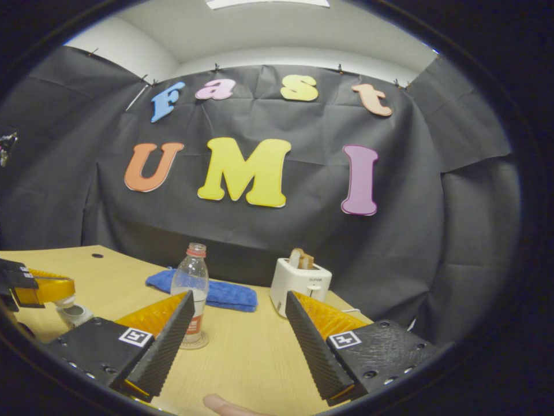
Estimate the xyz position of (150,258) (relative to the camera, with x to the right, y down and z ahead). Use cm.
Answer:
(-57.0, 26.6, 67.7)

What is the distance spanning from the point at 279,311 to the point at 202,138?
0.839 m

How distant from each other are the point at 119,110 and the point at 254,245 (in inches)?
55.17

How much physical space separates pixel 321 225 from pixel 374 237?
0.221 metres

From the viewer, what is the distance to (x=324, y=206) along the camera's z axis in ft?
2.126

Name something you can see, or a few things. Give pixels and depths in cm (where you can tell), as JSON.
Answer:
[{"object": "table", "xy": [242, 358]}, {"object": "coaster", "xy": [197, 344], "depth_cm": 23.1}, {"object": "white teapot", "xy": [73, 315]}, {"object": "water bottle", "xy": [194, 271]}, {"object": "toaster", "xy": [300, 279], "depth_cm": 43.1}, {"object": "blue cloth", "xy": [219, 291], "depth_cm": 49.0}]

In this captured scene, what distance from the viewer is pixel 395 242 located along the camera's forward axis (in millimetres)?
598

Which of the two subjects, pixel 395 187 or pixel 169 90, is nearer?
pixel 395 187

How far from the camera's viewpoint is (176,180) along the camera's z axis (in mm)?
718

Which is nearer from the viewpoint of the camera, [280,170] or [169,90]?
[280,170]

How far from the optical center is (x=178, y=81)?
889 millimetres

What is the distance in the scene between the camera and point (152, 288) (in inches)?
17.13

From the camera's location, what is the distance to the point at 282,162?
0.689 metres

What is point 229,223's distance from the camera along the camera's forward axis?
0.668 metres

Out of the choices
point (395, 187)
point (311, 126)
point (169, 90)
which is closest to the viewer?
point (395, 187)

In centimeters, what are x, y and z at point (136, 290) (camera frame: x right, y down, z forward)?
(-40.3, 28.2, 38.1)

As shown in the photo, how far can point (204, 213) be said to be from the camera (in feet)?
2.228

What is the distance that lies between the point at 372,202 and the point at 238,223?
50.4 cm
